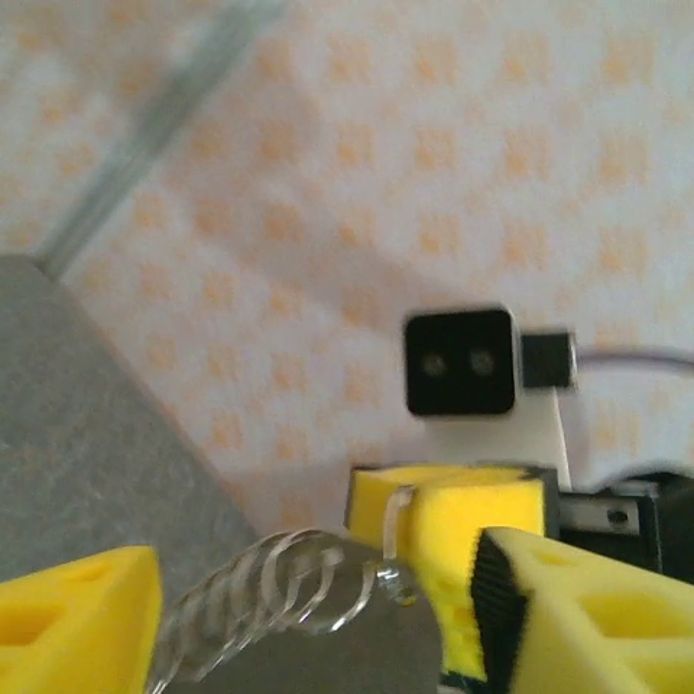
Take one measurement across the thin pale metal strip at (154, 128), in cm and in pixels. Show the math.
Actual size ≈ 4.2 cm
Edge pixels: (142, 119), (170, 141)
Size in the image = sqrt((170 - 142)^2 + (141 - 119)^2) = 36 px
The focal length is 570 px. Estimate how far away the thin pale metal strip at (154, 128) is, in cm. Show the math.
Distance from the camera = focal length * actual size / size in the image = 570 * 4.2 / 36 = 66.5 cm
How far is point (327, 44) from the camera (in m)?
0.643
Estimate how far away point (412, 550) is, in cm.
11.9
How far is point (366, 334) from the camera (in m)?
0.683
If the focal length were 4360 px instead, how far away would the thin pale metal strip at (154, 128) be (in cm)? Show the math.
Distance from the camera = focal length * actual size / size in the image = 4360 * 4.2 / 36 = 508.7 cm
